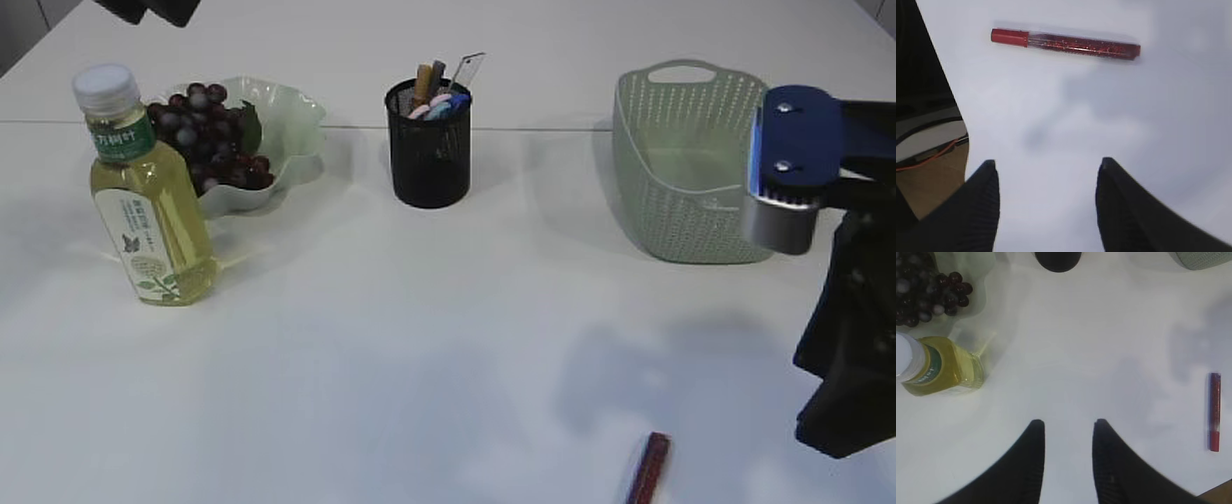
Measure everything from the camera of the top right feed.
The estimated width of the red glitter glue located at [1066, 42] is 1.4 cm.
From one end to the other, the red glitter glue located at [1066, 42] is roughly 13.0 cm.
Along the camera's viewing axis, the red glitter glue located at [1066, 42] is 26.1 cm out.
